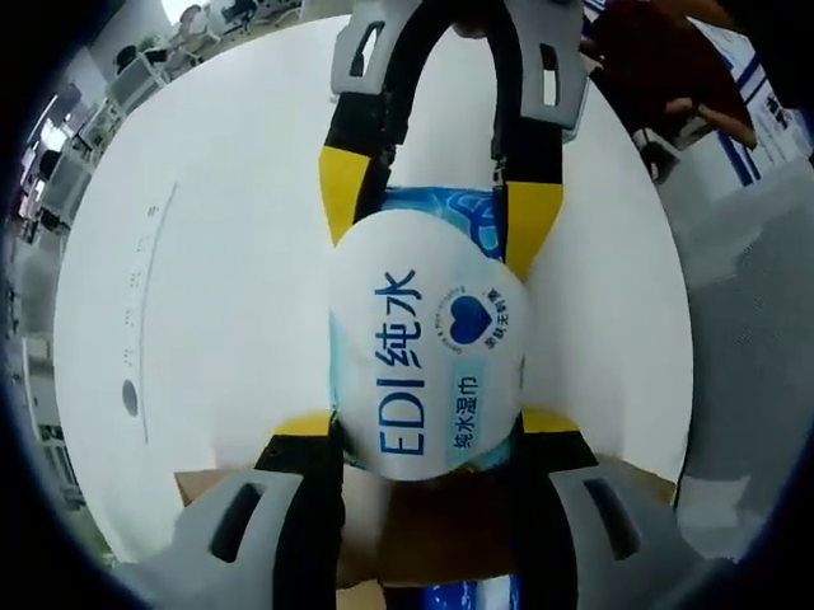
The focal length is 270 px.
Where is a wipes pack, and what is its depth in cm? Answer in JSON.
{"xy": [427, 310], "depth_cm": 8.9}
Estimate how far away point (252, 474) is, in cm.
5.1
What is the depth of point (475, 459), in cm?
9.2
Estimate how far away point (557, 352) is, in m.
0.166
